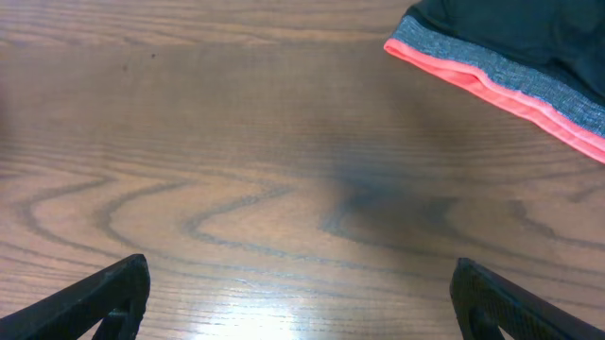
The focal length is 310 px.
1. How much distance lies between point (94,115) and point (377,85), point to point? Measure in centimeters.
33.3 centimeters.
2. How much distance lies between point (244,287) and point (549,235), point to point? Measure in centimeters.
27.7 centimeters.
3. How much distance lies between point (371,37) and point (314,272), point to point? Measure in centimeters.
27.0 centimeters.
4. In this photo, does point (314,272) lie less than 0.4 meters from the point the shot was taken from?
Yep.
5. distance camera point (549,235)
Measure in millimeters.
269 millimeters.
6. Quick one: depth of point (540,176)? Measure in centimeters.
28.6 centimeters.
